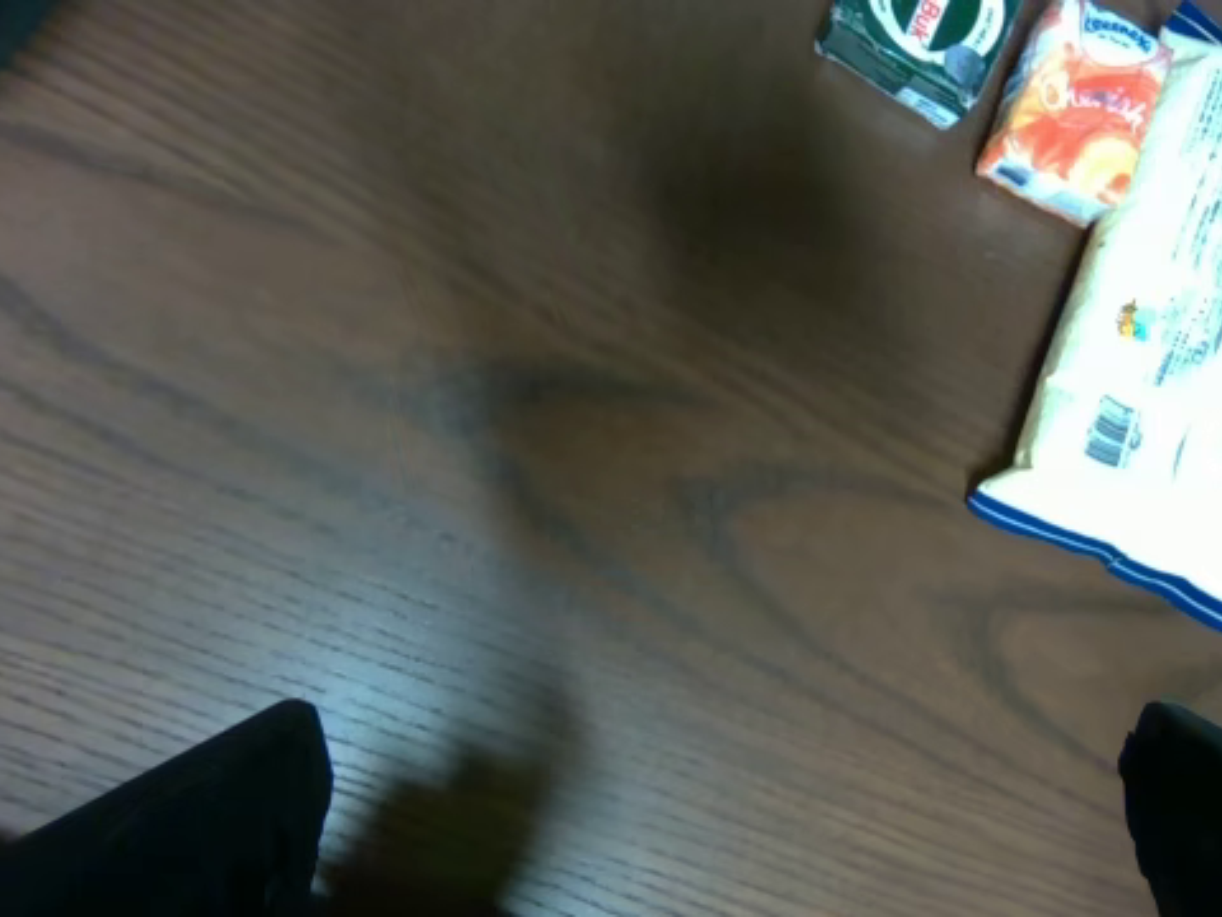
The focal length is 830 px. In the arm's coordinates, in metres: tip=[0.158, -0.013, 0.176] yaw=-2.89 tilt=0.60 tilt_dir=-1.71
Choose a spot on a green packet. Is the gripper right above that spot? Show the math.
Green packet: pixel (920, 47)
Spot straight below the gripper: (574, 611)
Offset right in the image: about 0.114 m
Offset up in the image: about 0.198 m
Image right, in the arm's axes = (cos(yaw), sin(yaw)) = (cos(-2.89), sin(-2.89)) = (-0.969, -0.249)
Image up, in the arm's axes = (-sin(yaw), cos(yaw)) = (0.249, -0.969)
Move = offset right * image right + offset up * image up = 0.114 * (-0.969, -0.249) + 0.198 * (0.249, -0.969) = (-0.061, -0.220) m
Target = tip + move = (0.158, -0.013) + (-0.061, -0.220) = (0.097, -0.233) m
Length of the move = sqrt((-0.061)^2 + (-0.220)^2) = 0.228 m
Lined up (within 0.02 m)? 0.228 >= 0.02, so no
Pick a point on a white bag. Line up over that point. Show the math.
White bag: pixel (1179, 475)
Spot straight below the gripper: (574, 611)
Offset right in the image: about 0.209 m
Offset up in the image: about 0.047 m
Image right, in the arm's axes = (cos(yaw), sin(yaw)) = (cos(-2.89), sin(-2.89)) = (-0.969, -0.249)
Image up, in the arm's axes = (-sin(yaw), cos(yaw)) = (0.249, -0.969)
Move = offset right * image right + offset up * image up = 0.209 * (-0.969, -0.249) + 0.047 * (0.249, -0.969) = (-0.191, -0.098) m
Target = tip + move = (0.158, -0.013) + (-0.191, -0.098) = (-0.033, -0.111) m
Length of the move = sqrt((-0.191)^2 + (-0.098)^2) = 0.215 m
Already lined up (within 0.02 m)? 0.215 >= 0.02, so no
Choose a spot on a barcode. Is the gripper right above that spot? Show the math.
Barcode: pixel (1116, 419)
Spot straight below the gripper: (574, 611)
Offset right in the image: about 0.188 m
Offset up in the image: about 0.068 m
Image right, in the arm's axes = (cos(yaw), sin(yaw)) = (cos(-2.89), sin(-2.89)) = (-0.969, -0.249)
Image up, in the arm's axes = (-sin(yaw), cos(yaw)) = (0.249, -0.969)
Move = offset right * image right + offset up * image up = 0.188 * (-0.969, -0.249) + 0.068 * (0.249, -0.969) = (-0.165, -0.113) m
Target = tip + move = (0.158, -0.013) + (-0.165, -0.113) = (-0.007, -0.126) m
Length of the move = sqrt((-0.165)^2 + (-0.113)^2) = 0.200 m
Lined up (within 0.02 m)? 0.200 >= 0.02, so no
